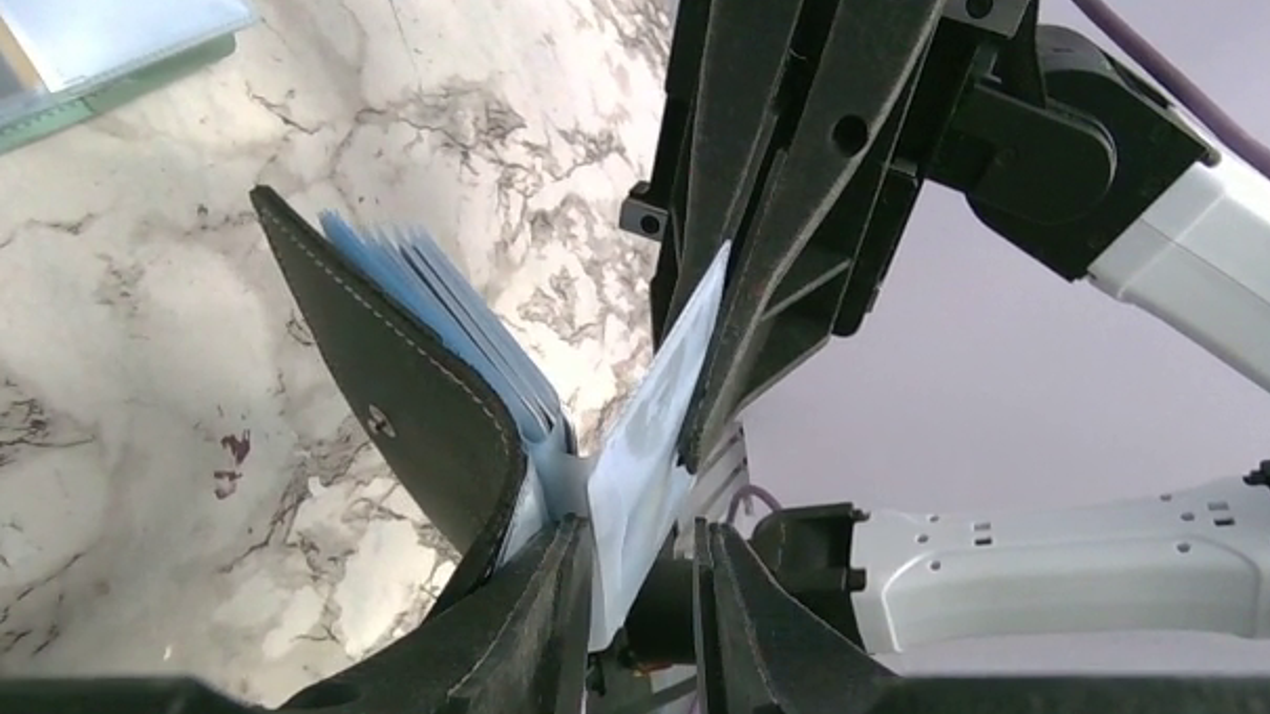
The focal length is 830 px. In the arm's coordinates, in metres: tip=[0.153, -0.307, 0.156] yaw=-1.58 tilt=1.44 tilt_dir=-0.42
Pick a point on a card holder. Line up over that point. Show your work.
Card holder: at (431, 414)
Going straight down, the gripper lands at: (605, 542)
Error right in the picture ≈ -0.027 m
Error up in the picture ≈ 0.019 m
Picture right, in the arm's axes = (cos(yaw), sin(yaw)) = (cos(-1.58), sin(-1.58)) = (-0.009, -1.000)
Picture up, in the arm's axes = (-sin(yaw), cos(yaw)) = (1.000, -0.009)
Move = error right × picture right + error up × picture up = -0.027 × (-0.009, -1.000) + 0.019 × (1.000, -0.009) = (0.019, 0.027) m
Target = tip + move = (0.153, -0.307) + (0.019, 0.027) = (0.172, -0.280) m
Distance to move = √(0.019² + 0.027²) = 0.033 m
Already lined up (within 0.02 m)? 0.033 ≥ 0.02, so no
